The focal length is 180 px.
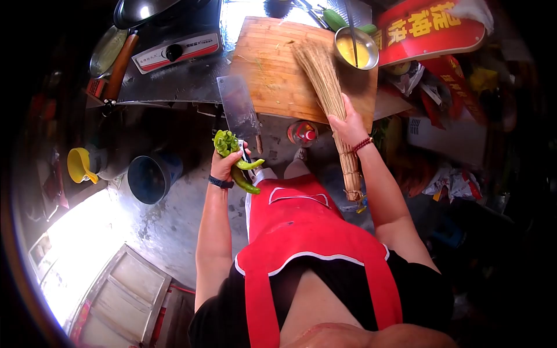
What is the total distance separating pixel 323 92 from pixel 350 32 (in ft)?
0.802

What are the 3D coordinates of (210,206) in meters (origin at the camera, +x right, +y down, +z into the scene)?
(-0.191, 0.073, 0.401)

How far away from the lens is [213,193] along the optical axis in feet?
1.349

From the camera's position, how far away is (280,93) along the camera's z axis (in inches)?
18.51

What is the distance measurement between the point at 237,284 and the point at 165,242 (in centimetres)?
158.3

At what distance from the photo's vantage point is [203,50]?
0.356 m

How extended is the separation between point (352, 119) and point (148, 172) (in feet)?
4.252

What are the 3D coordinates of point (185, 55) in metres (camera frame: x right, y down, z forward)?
(-0.288, -0.338, 0.349)

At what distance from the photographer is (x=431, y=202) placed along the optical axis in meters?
1.682

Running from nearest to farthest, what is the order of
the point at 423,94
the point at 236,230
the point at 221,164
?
1. the point at 221,164
2. the point at 423,94
3. the point at 236,230

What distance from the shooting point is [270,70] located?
0.441 m

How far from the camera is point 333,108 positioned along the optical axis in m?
0.415

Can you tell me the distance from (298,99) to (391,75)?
502 mm

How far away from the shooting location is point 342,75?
1.567ft

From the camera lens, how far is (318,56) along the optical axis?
0.403 m

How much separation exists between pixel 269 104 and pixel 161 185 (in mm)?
1046

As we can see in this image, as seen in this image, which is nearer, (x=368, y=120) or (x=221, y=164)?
(x=221, y=164)

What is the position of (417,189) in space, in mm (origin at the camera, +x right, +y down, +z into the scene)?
(1297, 129, 1435)

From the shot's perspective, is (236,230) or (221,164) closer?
(221,164)

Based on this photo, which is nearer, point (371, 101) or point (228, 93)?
point (228, 93)

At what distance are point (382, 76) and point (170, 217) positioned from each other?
1.734 m

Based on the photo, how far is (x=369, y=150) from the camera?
1.198ft

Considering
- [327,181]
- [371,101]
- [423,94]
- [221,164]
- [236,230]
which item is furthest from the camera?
[236,230]
